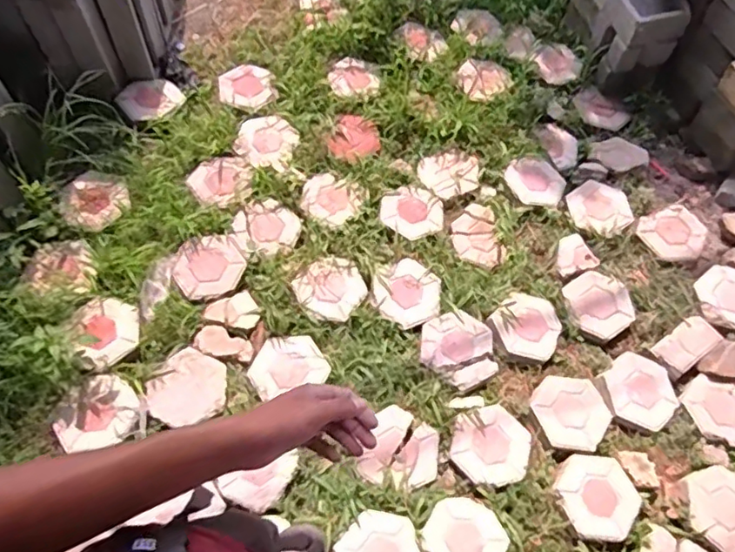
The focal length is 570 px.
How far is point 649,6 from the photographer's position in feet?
6.314

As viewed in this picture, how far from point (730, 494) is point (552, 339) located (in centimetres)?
59.1

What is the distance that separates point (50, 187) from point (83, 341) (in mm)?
490

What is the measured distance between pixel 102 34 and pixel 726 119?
200.3 centimetres

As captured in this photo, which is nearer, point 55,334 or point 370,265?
point 55,334

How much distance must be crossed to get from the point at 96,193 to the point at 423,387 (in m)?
1.106

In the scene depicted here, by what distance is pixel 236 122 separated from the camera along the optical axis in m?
1.856

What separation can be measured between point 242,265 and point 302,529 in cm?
72.4

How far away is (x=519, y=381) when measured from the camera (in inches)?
62.43

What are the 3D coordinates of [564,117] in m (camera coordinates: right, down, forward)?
(0.705, -0.567, 2.024)

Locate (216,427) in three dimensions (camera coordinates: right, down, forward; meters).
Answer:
(-0.131, 0.131, 0.494)

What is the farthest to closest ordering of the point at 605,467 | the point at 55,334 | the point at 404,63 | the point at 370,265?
the point at 404,63, the point at 370,265, the point at 605,467, the point at 55,334

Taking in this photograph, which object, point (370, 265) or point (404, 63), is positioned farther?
point (404, 63)

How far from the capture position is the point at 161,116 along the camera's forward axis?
1.807 meters

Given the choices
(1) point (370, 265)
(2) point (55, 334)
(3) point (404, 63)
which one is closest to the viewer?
(2) point (55, 334)

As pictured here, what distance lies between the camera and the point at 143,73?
6.190 ft

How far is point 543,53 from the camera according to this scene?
7.058ft

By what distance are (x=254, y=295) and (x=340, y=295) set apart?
0.244 metres

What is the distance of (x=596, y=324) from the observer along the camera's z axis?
166.5 centimetres

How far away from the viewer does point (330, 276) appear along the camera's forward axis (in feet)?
5.420

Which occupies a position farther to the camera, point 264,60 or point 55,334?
point 264,60

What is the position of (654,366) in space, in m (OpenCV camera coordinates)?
(0.839, 0.266, 1.655)

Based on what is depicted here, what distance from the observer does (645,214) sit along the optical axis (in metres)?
1.853
